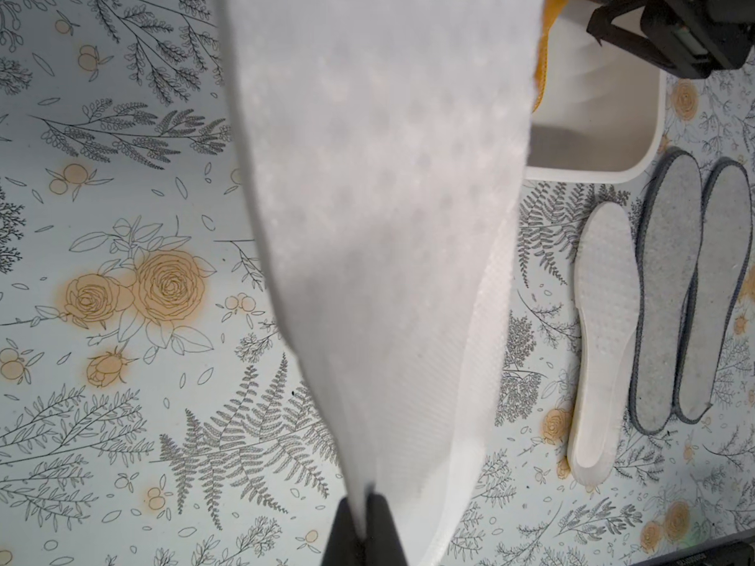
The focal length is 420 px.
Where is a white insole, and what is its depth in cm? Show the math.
Location: (605, 274)
Opposite edges: (600, 482), (609, 202)
Span in the image = √((609 − 600)² + (482 − 202)²) = 280 px
Physical span ≈ 24.2 cm
Depth = focal length × physical span / span in the image = 420 × 24.2 / 280 = 36.3 cm
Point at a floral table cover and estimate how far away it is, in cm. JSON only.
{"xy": [46, 461], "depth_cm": 23.8}
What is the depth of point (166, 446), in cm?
26.1
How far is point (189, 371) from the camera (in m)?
0.264
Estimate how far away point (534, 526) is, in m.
0.368
